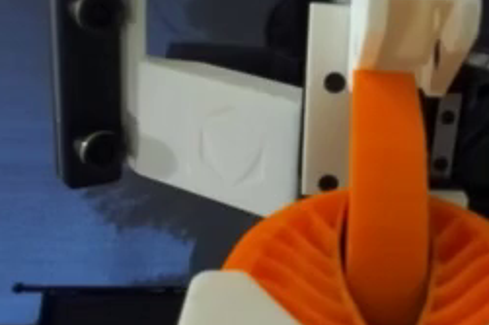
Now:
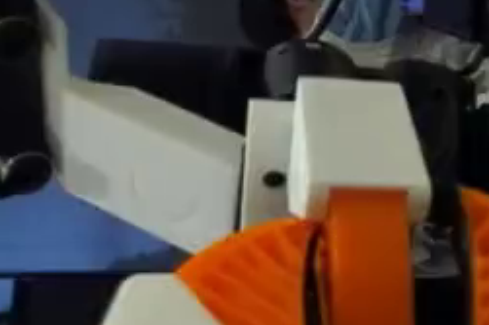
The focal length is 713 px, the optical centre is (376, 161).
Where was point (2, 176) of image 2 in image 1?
[81, 154]
